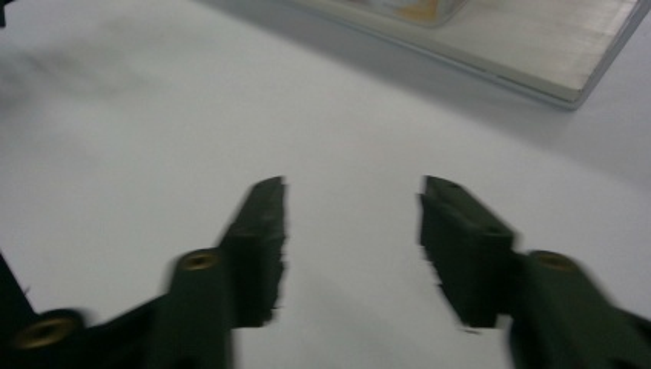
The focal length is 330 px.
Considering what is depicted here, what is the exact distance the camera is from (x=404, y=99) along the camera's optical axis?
0.816ft

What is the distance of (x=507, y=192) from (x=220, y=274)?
0.608ft

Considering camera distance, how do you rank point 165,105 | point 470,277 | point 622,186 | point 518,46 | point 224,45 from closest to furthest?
1. point 470,277
2. point 622,186
3. point 518,46
4. point 165,105
5. point 224,45

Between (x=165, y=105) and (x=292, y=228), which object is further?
(x=165, y=105)

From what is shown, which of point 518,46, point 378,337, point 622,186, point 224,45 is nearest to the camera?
point 378,337

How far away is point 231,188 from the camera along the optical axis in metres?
0.223

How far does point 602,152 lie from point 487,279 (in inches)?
7.65

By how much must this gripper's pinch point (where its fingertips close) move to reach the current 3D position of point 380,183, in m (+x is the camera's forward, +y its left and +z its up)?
(0.099, -0.026, 0.007)

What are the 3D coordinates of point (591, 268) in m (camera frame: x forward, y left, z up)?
(0.169, -0.136, -0.043)

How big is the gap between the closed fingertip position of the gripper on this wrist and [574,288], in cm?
6.5

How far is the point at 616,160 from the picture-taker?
200 mm

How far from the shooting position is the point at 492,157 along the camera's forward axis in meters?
0.212

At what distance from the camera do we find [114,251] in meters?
0.206

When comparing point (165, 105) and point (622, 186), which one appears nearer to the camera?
point (622, 186)

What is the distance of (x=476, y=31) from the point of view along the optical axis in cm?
26.0

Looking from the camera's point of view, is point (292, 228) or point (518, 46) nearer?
point (292, 228)

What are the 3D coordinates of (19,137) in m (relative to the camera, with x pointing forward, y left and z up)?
(0.270, 0.249, 0.038)

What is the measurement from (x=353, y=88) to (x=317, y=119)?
0.041 metres

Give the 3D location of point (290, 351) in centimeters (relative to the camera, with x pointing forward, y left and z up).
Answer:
(16.5, 1.7, -8.3)

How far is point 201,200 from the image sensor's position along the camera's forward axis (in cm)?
21.9

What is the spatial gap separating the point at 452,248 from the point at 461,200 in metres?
0.013

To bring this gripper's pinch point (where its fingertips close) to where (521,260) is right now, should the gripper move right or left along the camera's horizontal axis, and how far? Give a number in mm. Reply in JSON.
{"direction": "right", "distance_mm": 32}

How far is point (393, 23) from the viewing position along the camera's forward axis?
10.91 inches

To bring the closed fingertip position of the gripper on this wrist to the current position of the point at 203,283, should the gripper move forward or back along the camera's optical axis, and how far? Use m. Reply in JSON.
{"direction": "back", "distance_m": 0.051}

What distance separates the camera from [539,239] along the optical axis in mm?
180

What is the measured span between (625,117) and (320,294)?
0.227 m

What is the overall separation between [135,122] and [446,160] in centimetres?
23.8
